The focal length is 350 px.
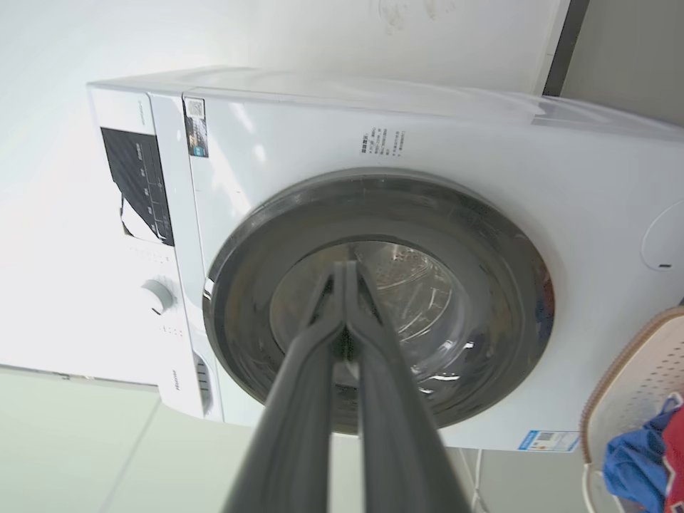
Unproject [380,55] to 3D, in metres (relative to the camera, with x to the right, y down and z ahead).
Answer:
(0.095, -0.504, 0.877)

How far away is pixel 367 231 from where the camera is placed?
42.7 cm

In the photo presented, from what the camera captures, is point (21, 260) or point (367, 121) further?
point (21, 260)

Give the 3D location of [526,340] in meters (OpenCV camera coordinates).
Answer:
(0.255, 0.116, 0.491)

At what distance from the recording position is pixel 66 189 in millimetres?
1092

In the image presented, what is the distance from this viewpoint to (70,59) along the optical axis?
0.910 m

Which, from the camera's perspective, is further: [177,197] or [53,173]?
[53,173]

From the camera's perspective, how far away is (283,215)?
1.307 ft

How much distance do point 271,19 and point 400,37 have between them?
32.0 centimetres

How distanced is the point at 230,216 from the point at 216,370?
0.987 feet

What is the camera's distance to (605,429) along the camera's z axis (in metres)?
0.512

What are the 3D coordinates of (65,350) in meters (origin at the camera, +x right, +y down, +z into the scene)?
(-1.110, 0.376, 1.376)

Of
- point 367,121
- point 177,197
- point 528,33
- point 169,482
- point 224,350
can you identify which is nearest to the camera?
point 367,121

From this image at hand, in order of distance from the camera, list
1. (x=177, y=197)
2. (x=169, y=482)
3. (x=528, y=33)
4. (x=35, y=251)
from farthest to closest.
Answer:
(x=35, y=251), (x=169, y=482), (x=528, y=33), (x=177, y=197)

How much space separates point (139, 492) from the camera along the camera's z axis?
1.001 m

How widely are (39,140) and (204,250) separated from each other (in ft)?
3.148

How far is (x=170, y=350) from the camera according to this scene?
59.6cm

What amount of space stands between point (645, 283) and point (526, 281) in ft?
0.670

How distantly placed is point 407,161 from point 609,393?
0.438 m

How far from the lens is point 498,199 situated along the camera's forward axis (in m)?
0.427

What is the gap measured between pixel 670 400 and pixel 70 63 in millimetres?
1448

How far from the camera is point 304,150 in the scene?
404 millimetres

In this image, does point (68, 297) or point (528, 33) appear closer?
point (528, 33)
